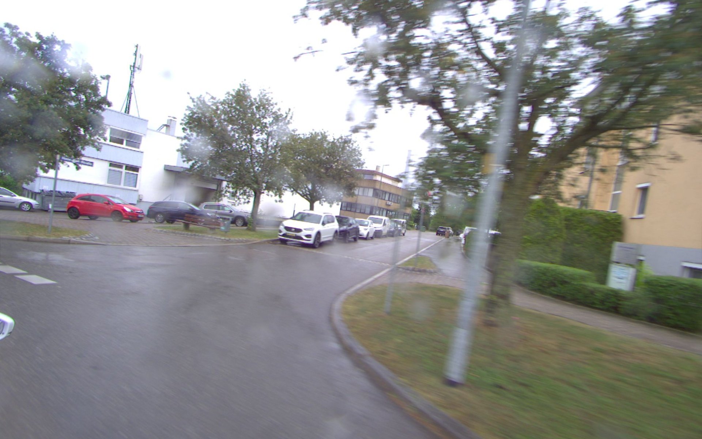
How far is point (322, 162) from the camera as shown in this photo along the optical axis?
78.2ft

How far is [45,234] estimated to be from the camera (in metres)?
10.9

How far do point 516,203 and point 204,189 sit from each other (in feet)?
131

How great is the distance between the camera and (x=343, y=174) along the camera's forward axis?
77.6 ft

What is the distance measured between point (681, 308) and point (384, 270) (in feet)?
26.2

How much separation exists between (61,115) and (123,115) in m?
20.7

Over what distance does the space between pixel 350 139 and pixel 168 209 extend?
70.9 feet

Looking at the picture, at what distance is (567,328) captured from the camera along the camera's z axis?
5314 mm

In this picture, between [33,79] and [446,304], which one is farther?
[33,79]

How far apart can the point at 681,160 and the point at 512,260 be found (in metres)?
3.27

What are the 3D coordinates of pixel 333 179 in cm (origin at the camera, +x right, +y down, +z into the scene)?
(-128, -327, 2456)

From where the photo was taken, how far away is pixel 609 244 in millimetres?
14767

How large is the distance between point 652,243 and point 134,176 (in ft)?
118

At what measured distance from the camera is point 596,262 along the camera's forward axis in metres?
14.8

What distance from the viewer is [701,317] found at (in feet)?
24.1

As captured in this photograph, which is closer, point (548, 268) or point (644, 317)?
point (644, 317)

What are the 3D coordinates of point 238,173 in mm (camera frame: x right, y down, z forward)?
(-5696, -2656, 17966)

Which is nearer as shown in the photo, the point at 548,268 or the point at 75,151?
the point at 548,268

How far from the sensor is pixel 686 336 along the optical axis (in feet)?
23.2

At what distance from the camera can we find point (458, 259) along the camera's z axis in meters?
21.2

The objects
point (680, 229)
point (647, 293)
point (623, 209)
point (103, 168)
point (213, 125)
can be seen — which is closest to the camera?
point (647, 293)

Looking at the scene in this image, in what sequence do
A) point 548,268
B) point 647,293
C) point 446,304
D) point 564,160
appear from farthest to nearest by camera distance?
point 548,268 → point 647,293 → point 446,304 → point 564,160

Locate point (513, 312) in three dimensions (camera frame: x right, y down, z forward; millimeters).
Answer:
(2384, 1187, 5339)
